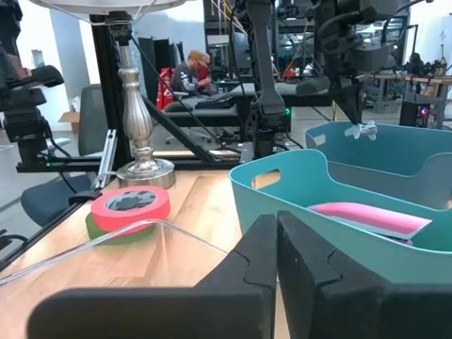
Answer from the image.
**Would sliding the green tape roll rightward in the image start closing the horizontal gap to the pink stapler?**
Yes.

**Suppose a fan blew on the pink stapler from the side that faces away from the centre of the picture. Which way would it get pushed, right or left?**
Left.

**To tow the teal bin at x=442, y=260 closer to the centre of the photo, which side of it should the rope be tied to, right or left?**
Left.

